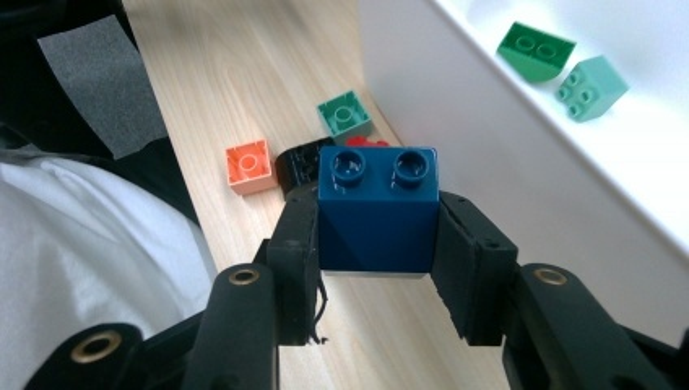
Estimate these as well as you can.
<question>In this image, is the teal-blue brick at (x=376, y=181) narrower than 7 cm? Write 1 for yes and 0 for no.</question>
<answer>1</answer>
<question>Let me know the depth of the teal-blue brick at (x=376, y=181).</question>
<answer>9.7 cm</answer>
